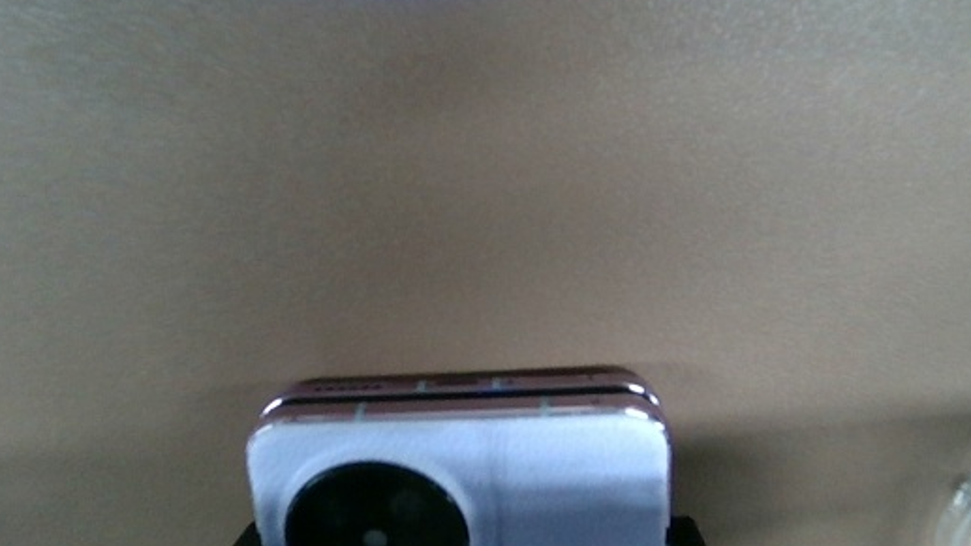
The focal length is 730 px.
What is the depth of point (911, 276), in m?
0.129
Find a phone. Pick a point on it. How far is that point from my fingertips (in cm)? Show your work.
Where the fingertips would meet: pixel (473, 539), depth ~ 16.4 cm
Phone: pixel (461, 545), depth ~ 12.7 cm
Ahead = object depth - fingertip depth = 12.7 - 16.4 = -3.7 cm
Right of the fingertips ~ 0.0 cm
Down from the fingertips ~ -1.2 cm
Straight-line distance = sqrt(ahead**2 + right**2 + down**2) = sqrt((-3.7)**2 + 0.0**2 + (-1.2)**2) = 3.9 cm
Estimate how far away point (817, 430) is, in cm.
14.1
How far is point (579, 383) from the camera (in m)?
0.132
